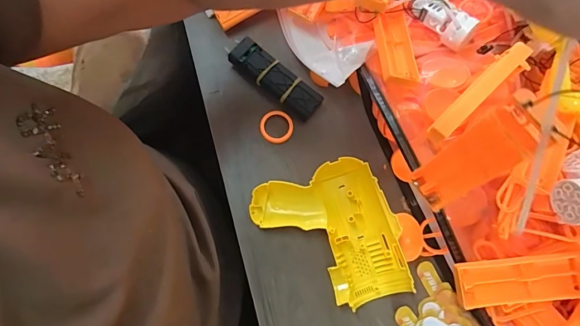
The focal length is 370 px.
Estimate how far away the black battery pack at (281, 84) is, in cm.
39.9
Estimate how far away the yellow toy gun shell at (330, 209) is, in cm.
34.9
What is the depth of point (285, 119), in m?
0.389
